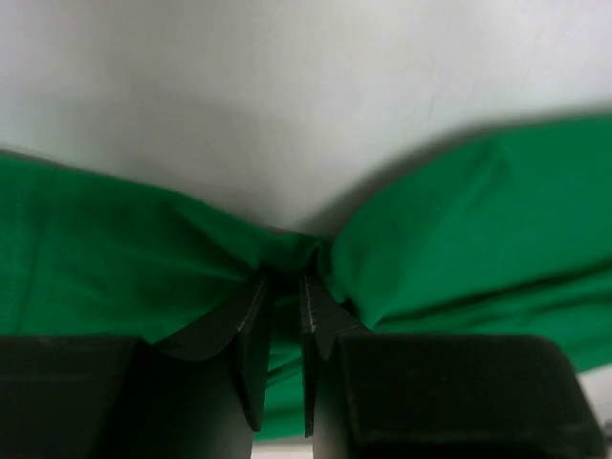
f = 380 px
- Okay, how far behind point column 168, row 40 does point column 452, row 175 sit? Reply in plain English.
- The gap is 39 millimeters.
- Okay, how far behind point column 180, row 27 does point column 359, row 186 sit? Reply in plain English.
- The gap is 41 millimeters.
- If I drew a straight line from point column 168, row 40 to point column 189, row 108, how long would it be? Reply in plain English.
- 17 millimeters
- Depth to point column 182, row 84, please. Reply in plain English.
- Estimated at 92 millimeters.
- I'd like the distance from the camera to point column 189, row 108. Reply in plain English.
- About 96 millimeters from the camera.
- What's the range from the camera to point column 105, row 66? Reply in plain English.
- About 86 millimeters.
